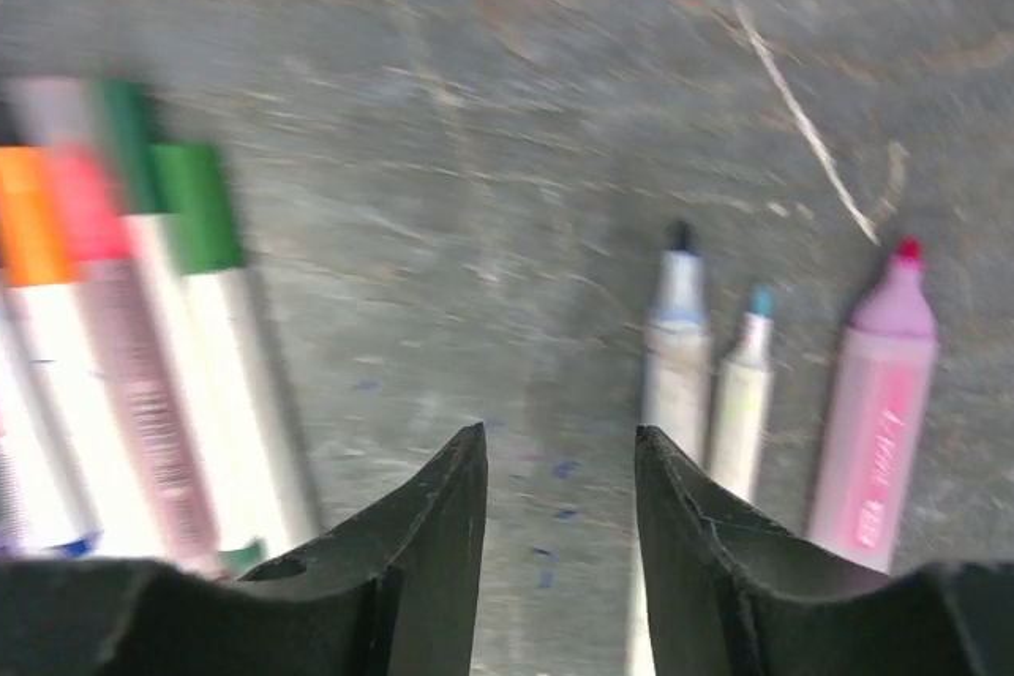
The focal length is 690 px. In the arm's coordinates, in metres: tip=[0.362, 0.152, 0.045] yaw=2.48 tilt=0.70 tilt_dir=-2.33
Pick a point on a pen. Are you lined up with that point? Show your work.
Pen: pixel (206, 253)
Where the gripper would land if lowered straight down: (551, 399)
Error right in the picture ≈ -0.083 m
Error up in the picture ≈ 0.040 m
Picture right, in the arm's axes = (cos(yaw), sin(yaw)) = (cos(2.48), sin(2.48)) = (-0.789, 0.614)
Picture up, in the arm's axes = (-sin(yaw), cos(yaw)) = (-0.614, -0.789)
Move = error right × picture right + error up × picture up = -0.083 × (-0.789, 0.614) + 0.040 × (-0.614, -0.789) = (0.041, -0.083) m
Target = tip + move = (0.362, 0.152) + (0.041, -0.083) = (0.403, 0.069) m
Distance to move = √(0.041² + (-0.083)²) = 0.093 m
Lined up (within 0.02 m)? 0.093 ≥ 0.02, so no
